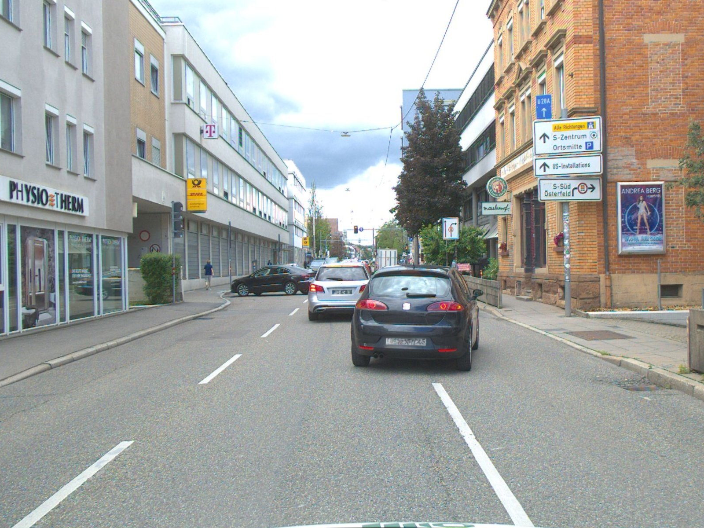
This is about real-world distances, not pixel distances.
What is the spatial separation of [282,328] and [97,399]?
854 centimetres

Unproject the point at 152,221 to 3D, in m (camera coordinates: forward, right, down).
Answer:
(37.72, -10.43, -2.13)

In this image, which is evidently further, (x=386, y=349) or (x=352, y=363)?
(x=352, y=363)

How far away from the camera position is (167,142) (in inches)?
1487

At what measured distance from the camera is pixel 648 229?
732 inches

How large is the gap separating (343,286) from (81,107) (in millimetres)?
8896

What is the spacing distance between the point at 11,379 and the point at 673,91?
17292mm

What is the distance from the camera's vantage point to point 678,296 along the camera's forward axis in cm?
1913

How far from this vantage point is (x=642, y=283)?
19.1m

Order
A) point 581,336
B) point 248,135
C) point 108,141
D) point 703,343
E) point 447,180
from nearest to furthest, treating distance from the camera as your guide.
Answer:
point 703,343 → point 581,336 → point 108,141 → point 447,180 → point 248,135

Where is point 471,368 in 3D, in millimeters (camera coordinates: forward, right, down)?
(9618, 1627, 1350)

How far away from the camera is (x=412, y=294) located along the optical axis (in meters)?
9.88

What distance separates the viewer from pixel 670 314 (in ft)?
59.6

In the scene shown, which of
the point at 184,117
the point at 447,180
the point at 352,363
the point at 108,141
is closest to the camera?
the point at 352,363

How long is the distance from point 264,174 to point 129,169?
47957 mm

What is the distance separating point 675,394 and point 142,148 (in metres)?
30.1

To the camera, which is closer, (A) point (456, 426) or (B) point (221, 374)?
(A) point (456, 426)

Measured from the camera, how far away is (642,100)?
62.7 feet

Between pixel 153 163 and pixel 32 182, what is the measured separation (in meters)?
18.8

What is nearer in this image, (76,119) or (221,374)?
(221,374)

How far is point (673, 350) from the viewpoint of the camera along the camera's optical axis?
11387 mm

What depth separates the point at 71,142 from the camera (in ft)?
64.6

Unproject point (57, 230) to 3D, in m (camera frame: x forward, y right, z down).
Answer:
(18.70, -7.59, -0.83)
